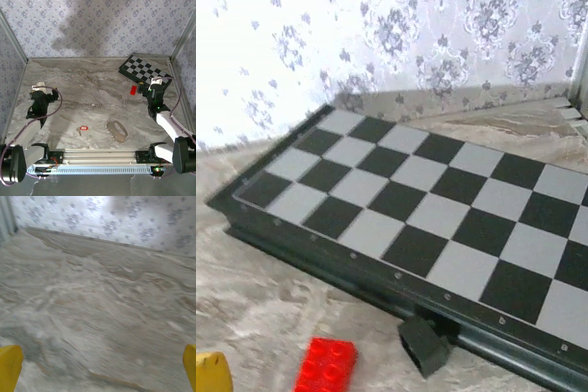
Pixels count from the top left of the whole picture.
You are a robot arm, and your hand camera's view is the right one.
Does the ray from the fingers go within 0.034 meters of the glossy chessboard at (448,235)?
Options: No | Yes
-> No
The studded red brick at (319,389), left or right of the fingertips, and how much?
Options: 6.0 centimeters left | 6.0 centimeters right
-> 6.0 centimeters left
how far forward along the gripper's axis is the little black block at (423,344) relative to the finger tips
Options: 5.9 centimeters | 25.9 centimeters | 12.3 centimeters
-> 12.3 centimeters
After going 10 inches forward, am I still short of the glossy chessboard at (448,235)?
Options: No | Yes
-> No
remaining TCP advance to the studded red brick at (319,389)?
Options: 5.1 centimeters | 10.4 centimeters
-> 10.4 centimeters
